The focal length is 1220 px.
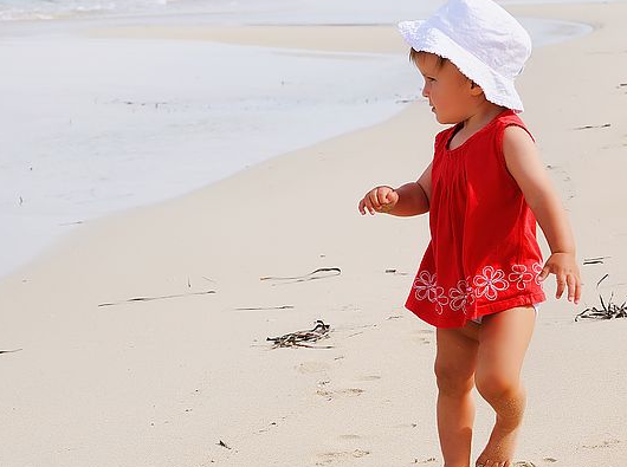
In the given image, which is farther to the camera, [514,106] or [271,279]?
[271,279]

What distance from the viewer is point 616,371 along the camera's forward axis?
363cm

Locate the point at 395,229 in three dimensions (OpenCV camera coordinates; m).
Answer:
(0.39, -0.02, 5.86)

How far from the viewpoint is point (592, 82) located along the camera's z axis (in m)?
10.4

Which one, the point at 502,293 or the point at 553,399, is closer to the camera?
the point at 502,293

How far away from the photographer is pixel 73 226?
243 inches

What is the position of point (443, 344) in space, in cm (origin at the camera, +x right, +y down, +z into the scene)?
(32, 28, 305)

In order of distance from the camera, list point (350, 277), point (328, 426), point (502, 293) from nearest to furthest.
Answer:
point (502, 293), point (328, 426), point (350, 277)

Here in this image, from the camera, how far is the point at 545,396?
11.7 ft

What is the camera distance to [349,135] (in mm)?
8571

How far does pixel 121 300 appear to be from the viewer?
492cm

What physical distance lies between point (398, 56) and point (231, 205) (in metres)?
7.70

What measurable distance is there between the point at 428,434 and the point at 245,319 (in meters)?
1.31

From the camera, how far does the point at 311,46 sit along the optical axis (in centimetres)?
1462

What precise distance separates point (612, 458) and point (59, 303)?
2620 mm

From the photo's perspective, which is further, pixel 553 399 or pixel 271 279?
pixel 271 279

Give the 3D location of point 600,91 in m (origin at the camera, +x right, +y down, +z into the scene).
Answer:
(2.24, -1.11, 9.82)

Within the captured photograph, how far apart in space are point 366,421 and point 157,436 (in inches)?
23.6

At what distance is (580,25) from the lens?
16.4 metres

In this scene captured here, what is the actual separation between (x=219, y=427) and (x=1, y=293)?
1.90 meters

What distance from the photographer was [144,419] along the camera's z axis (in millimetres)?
3597

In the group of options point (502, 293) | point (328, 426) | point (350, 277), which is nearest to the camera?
point (502, 293)

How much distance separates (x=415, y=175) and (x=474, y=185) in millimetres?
4147
